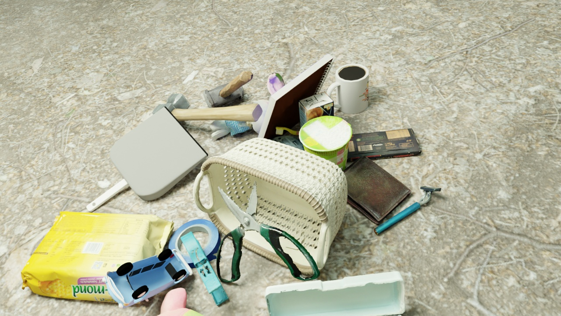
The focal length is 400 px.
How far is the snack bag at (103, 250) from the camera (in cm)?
71.3
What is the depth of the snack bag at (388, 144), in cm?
84.4
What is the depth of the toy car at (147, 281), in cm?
62.4
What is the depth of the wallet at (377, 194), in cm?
75.3
